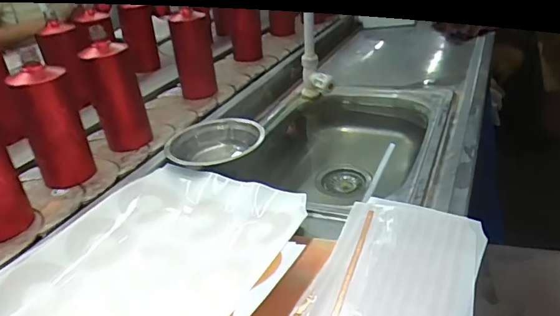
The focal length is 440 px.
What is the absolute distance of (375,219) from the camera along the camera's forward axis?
563 mm

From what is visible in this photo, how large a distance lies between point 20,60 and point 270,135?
0.47m

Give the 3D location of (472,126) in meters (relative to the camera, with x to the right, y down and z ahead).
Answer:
(0.337, -0.055, 0.771)

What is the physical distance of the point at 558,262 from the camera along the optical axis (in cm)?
99.9

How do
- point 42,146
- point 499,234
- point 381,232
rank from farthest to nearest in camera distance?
1. point 499,234
2. point 42,146
3. point 381,232

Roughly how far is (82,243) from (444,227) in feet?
1.53

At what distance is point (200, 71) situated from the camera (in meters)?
1.02

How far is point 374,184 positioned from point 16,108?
1.933 feet

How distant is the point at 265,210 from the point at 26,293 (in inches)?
11.96

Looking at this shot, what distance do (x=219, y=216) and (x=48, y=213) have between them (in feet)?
0.88

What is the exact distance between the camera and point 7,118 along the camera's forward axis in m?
0.68

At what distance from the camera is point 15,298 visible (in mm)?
501

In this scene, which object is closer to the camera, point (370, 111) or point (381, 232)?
point (381, 232)

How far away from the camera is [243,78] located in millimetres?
1218

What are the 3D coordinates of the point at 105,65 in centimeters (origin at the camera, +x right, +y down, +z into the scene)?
(-29.4, -15.5, 74.3)

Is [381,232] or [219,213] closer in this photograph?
[381,232]

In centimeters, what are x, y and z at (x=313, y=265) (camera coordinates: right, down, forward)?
(4.0, 12.7, 52.4)

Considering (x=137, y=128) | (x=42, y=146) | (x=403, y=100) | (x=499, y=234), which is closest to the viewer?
(x=42, y=146)

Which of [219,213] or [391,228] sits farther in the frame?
[219,213]

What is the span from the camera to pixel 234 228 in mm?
593

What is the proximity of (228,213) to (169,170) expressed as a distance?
0.15 meters

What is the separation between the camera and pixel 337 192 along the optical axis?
2.547 feet

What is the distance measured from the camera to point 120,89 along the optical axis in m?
0.77
